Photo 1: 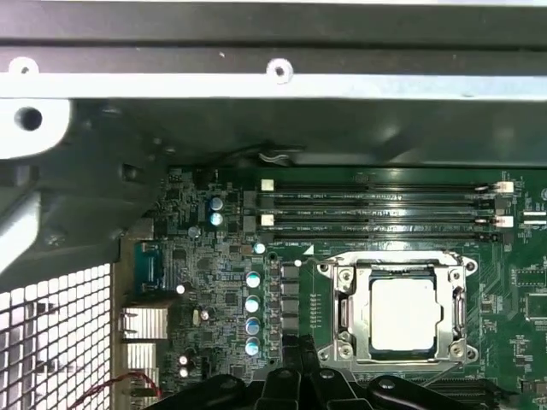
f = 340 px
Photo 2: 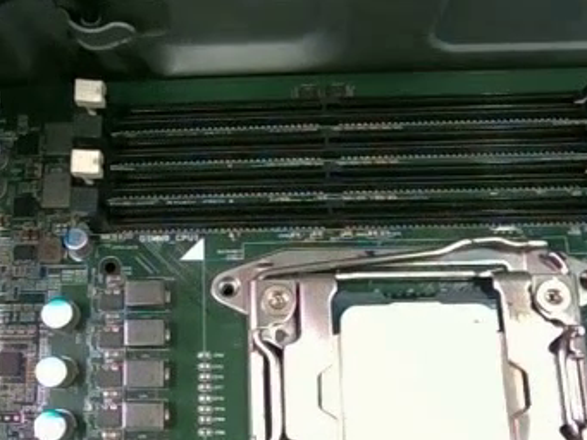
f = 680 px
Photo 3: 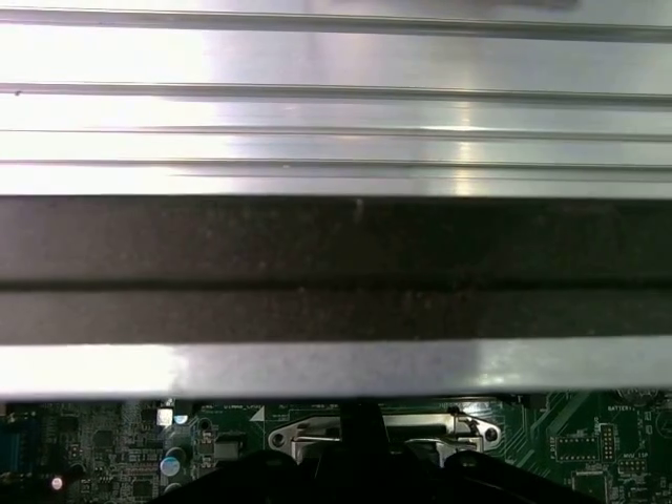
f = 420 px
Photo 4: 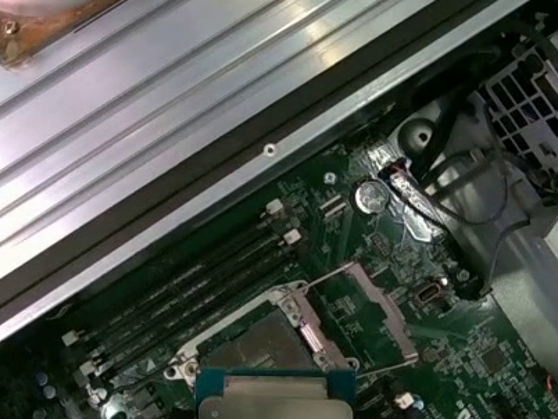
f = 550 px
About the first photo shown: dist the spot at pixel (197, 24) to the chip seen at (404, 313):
19.6cm
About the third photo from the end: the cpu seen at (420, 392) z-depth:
16.9cm
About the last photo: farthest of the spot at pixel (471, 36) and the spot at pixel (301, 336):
the spot at pixel (301, 336)
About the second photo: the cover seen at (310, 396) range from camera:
16.9cm
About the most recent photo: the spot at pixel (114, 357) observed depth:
32.6cm
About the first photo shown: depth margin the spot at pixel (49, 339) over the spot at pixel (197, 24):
6.1cm
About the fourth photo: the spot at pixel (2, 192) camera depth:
35.2cm
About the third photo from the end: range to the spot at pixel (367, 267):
18.1cm
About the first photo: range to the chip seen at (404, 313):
20.5cm
